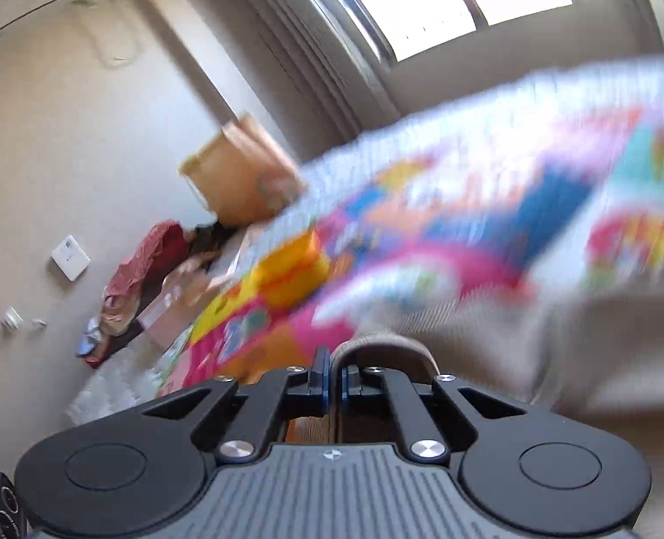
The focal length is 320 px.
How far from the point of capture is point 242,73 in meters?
1.736

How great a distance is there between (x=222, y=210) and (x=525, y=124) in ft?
3.230

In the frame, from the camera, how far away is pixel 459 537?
0.031 meters

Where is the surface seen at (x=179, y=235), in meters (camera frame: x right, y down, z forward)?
(-0.602, -0.136, 1.185)

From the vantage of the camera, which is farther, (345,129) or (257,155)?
(345,129)

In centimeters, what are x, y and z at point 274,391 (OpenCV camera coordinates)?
(-1.6, 3.3, 8.2)

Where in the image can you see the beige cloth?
[385, 350]

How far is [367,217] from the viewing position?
1.962 feet

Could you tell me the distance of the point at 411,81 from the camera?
1.772 meters

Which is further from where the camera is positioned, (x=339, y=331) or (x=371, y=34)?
(x=371, y=34)

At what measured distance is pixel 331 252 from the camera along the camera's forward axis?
57.3cm

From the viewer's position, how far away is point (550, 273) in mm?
250

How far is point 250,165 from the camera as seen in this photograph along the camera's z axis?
38.35 inches

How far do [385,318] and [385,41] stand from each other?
2117mm

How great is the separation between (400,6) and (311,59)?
0.712m

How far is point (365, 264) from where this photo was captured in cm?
46.7

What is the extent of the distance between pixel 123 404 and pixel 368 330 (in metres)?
0.588

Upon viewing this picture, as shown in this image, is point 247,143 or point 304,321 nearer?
point 304,321
